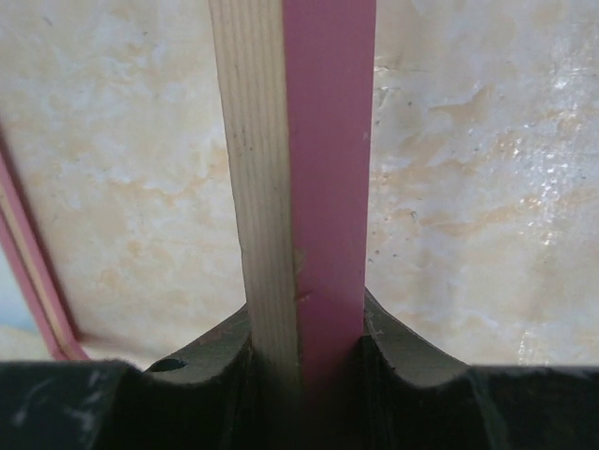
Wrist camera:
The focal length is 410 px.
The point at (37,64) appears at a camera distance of 26.1 cm.
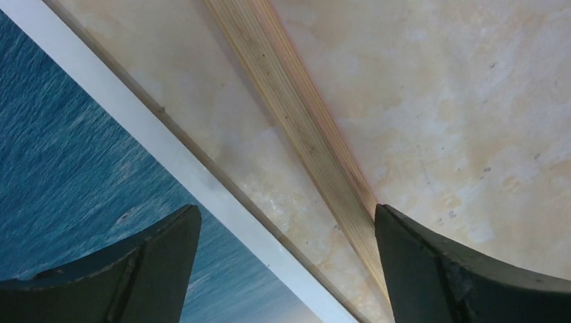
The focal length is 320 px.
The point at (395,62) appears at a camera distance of 14.0 cm.
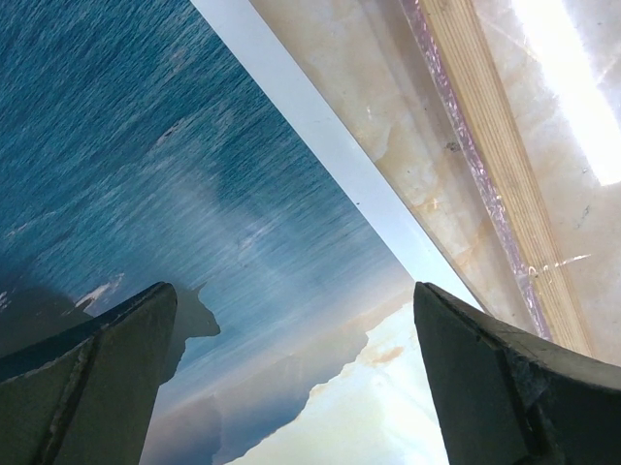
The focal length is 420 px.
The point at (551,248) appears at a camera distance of 19.6 cm.
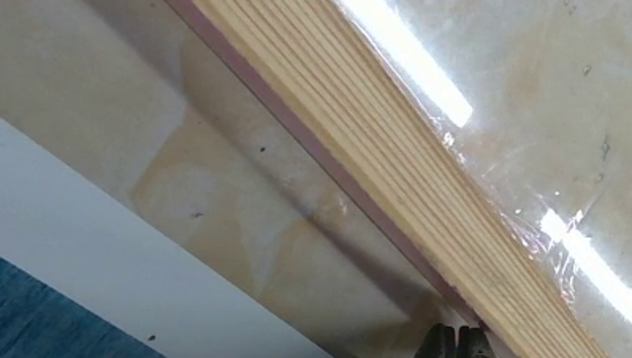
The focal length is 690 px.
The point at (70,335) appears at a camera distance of 12.0 cm.
